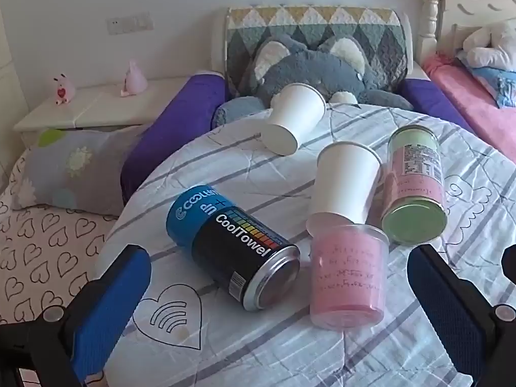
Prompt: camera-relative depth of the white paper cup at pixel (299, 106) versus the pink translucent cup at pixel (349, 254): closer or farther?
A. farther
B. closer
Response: A

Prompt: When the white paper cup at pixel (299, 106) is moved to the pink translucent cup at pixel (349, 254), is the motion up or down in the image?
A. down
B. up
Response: A

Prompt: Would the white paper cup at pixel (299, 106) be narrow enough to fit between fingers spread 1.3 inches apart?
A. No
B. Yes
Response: A

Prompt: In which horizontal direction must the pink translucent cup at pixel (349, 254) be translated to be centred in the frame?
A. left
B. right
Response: A

